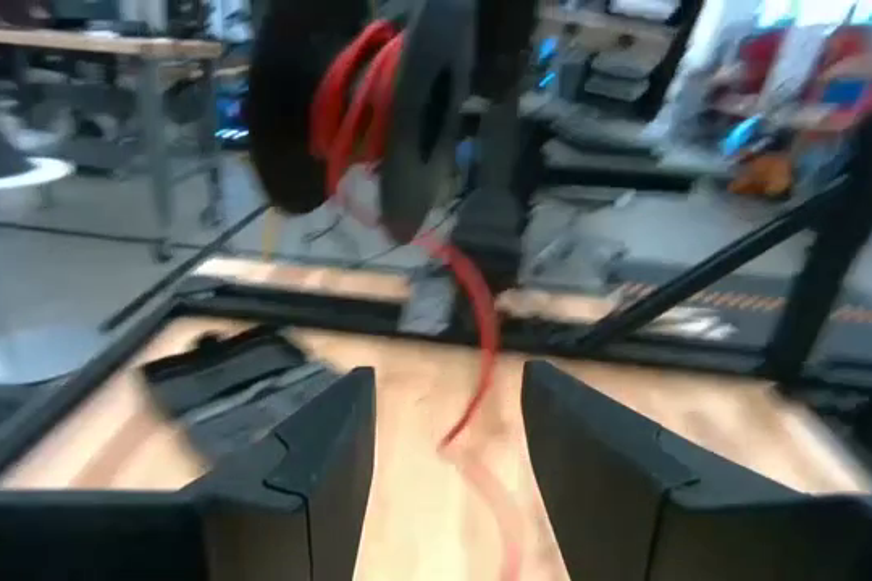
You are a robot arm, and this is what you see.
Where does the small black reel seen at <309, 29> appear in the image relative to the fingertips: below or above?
above
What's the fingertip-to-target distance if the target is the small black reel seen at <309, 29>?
85 mm
